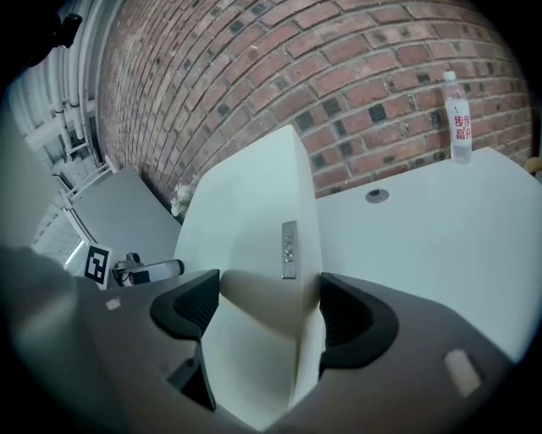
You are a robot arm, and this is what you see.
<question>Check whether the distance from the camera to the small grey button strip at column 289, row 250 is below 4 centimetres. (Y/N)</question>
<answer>N</answer>
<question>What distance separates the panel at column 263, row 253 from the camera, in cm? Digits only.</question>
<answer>8.3</answer>
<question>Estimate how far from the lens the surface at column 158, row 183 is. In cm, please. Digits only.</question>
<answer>73.1</answer>
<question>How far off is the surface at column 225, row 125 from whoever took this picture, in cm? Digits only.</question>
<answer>35.8</answer>
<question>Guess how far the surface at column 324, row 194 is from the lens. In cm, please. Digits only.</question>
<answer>41.0</answer>
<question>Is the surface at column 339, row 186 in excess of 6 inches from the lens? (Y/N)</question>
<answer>Y</answer>
